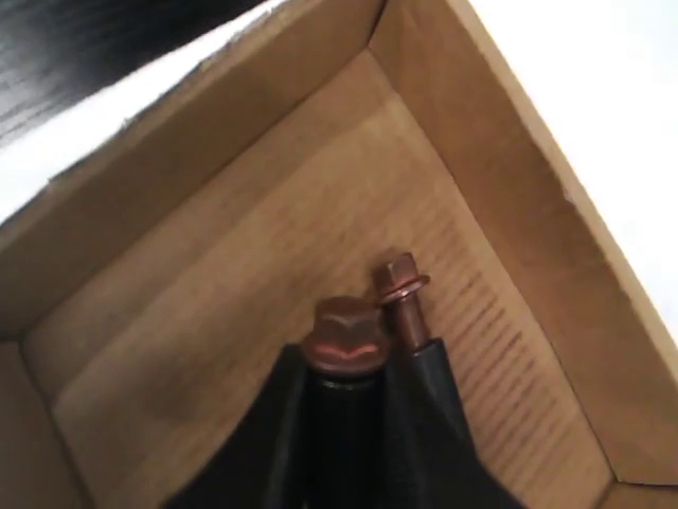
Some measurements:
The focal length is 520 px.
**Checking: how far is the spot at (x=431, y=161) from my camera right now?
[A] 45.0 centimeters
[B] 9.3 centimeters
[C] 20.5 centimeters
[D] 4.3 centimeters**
[C]

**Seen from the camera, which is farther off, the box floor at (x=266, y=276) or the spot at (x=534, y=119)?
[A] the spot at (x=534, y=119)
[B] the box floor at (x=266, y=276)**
[B]

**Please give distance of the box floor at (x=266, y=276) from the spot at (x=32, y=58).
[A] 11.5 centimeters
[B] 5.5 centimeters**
[A]

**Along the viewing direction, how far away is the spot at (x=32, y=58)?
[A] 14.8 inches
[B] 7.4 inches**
[B]

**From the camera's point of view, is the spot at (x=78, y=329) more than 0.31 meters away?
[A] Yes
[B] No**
[B]

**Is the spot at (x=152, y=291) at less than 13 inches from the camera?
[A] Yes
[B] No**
[A]

